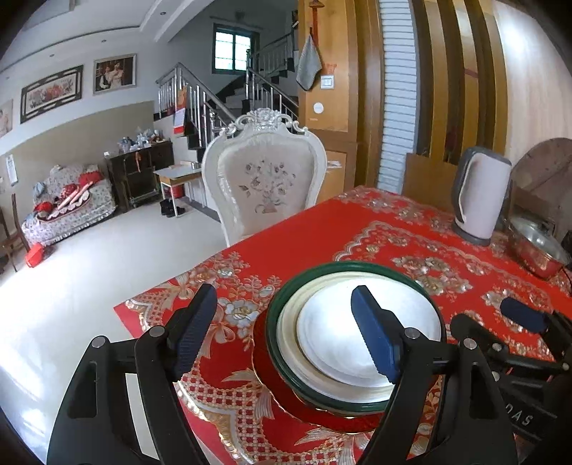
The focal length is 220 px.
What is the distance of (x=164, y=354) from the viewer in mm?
62

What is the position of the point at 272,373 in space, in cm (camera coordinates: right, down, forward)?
(-0.8, 11.6, 15.8)

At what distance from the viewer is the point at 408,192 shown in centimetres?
100.8

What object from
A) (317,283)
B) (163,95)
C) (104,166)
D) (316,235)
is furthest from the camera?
(163,95)

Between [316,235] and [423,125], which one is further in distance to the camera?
[423,125]

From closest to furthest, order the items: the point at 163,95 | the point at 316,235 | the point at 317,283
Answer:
the point at 317,283 < the point at 316,235 < the point at 163,95

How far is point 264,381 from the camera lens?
0.499 feet

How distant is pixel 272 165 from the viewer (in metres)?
0.794

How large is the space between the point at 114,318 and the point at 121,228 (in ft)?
4.841

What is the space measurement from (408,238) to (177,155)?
3.096 meters

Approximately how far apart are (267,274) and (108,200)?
10.018 ft

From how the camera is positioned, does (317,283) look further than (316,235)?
No

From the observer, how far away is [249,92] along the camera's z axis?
3.102 meters

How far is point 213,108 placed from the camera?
6.805ft

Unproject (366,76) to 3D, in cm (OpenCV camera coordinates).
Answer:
(44.4, -83.9, 88.2)

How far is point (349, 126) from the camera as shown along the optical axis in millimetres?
1017

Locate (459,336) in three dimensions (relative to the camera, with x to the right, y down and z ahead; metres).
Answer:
(0.119, 0.068, 0.101)

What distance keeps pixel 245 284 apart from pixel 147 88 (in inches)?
162.30

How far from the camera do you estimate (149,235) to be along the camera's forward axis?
1.940m

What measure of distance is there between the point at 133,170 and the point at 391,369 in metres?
3.252

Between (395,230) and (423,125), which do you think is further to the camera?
(423,125)

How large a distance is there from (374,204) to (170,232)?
1.956m

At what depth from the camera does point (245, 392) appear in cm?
17.9
